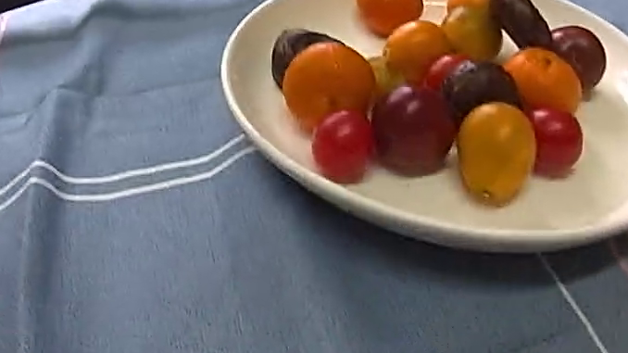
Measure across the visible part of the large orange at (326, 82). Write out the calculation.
Physical size ≈ 4.4 cm
Endpoints: (285, 96), (373, 67)
Size in the image = √((373 − 285)² + (96 − 67)²) = 93 px
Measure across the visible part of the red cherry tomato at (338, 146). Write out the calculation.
Physical size ≈ 2.7 cm
Endpoints: (312, 146), (373, 146)
Size in the image = 373 − 312 = 61 px
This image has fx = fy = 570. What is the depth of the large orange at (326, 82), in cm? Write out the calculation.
Distance = focal length × physical size / size in the image = 570 × 4.4 / 93 = 27.0 cm
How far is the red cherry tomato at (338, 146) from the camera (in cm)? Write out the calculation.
Distance = focal length × physical size / size in the image = 570 × 2.7 / 61 = 25.2 cm
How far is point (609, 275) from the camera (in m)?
0.21
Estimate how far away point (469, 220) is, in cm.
23.0
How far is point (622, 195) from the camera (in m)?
0.22
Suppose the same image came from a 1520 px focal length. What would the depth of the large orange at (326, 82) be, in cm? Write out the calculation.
Distance = focal length × physical size / size in the image = 1520 × 4.4 / 93 = 71.9 cm
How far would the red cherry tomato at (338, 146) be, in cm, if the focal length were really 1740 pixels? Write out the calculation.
Distance = focal length × physical size / size in the image = 1740 × 2.7 / 61 = 77.0 cm
